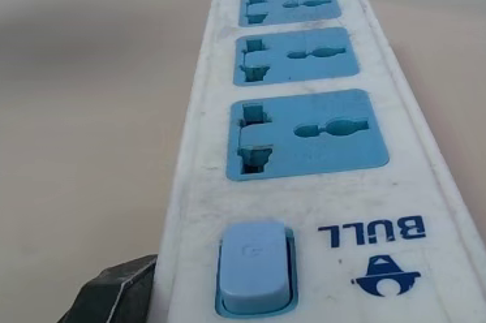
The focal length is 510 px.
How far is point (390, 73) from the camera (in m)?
0.126
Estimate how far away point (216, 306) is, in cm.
7.6
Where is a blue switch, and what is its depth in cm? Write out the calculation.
Position in the image: (253, 275)
Edge pixels: (220, 270), (290, 266)
Span in the image = √((290 − 220)² + (270 − 266)²) = 70 px
True span ≈ 1.1 cm
Distance from the camera = focal length × true span ÷ span in the image = 510 × 1.1 ÷ 70 = 8.0 cm
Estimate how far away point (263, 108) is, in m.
0.117
